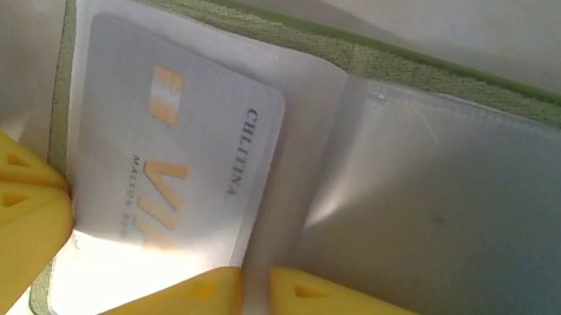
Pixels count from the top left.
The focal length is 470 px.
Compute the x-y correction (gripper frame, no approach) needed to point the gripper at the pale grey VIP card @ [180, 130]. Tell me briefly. You'd move 17 millimeters left and 24 millimeters up.
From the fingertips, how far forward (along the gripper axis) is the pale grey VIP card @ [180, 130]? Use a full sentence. The forward distance from the fingertips along the gripper's axis to the pale grey VIP card @ [180, 130] is 24 millimeters.
